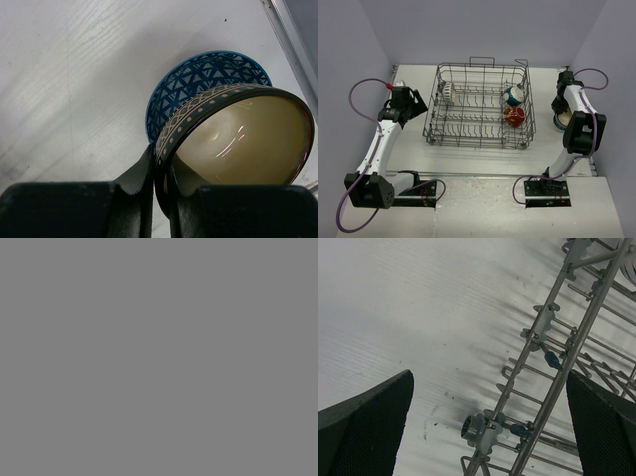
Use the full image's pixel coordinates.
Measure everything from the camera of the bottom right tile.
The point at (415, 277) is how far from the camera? 30.3 cm.
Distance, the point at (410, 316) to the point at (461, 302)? 5.6 cm.
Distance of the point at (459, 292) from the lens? 31.2 cm.
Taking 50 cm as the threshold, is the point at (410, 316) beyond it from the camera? No.
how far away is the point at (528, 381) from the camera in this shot 33.5 cm.
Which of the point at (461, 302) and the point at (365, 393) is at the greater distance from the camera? The point at (461, 302).
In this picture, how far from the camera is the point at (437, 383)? 32.4 cm.
